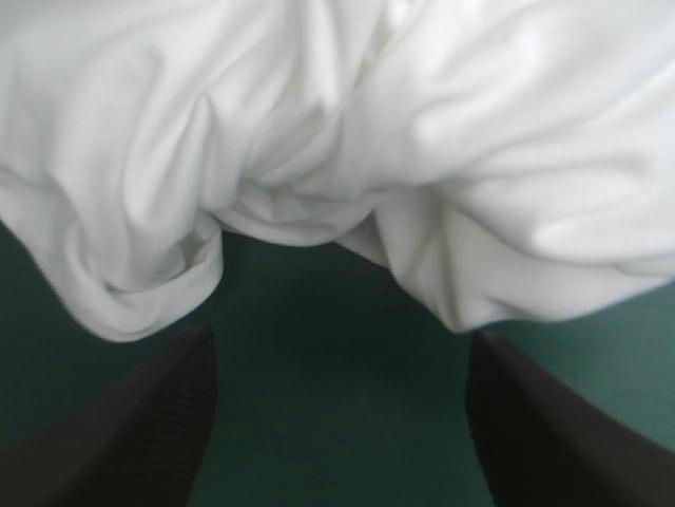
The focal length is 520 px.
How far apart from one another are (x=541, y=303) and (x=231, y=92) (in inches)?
3.61

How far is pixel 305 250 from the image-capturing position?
169 millimetres

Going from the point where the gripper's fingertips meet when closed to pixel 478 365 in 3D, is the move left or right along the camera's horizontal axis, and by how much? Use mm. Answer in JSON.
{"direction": "right", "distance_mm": 29}

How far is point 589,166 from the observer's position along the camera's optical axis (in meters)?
0.118

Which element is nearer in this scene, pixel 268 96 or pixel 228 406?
pixel 268 96

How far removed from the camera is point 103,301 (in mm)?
148

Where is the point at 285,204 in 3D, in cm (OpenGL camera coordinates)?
(-1.4, 0.7, -14.6)

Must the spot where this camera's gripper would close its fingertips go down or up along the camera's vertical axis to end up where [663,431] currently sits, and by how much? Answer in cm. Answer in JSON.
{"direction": "down", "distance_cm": 2.7}

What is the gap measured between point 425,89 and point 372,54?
0.58 inches

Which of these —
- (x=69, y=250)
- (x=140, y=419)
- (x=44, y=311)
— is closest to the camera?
(x=140, y=419)

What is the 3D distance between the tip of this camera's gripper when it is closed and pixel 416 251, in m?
0.040

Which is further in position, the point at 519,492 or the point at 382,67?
the point at 382,67

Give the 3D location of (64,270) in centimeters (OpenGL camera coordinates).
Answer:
(-7.6, -1.2, -14.7)

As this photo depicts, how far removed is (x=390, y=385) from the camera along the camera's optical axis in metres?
0.166

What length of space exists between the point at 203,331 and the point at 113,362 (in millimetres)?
85

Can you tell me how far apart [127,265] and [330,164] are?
0.209 feet

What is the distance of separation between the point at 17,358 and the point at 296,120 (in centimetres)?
14.1

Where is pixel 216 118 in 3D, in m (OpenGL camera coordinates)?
(-0.029, 0.027, -0.129)

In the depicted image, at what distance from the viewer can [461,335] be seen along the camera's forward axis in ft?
0.532

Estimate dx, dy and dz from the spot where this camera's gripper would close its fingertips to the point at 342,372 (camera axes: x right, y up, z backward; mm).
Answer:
(1, -14, -46)

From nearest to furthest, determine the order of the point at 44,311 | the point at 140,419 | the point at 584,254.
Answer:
the point at 140,419, the point at 584,254, the point at 44,311

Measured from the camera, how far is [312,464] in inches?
6.70

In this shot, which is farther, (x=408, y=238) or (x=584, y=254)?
(x=408, y=238)

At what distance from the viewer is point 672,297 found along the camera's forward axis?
153mm

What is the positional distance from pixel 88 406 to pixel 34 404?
0.126m

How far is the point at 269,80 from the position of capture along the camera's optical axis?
0.419 ft

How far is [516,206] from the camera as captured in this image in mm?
120
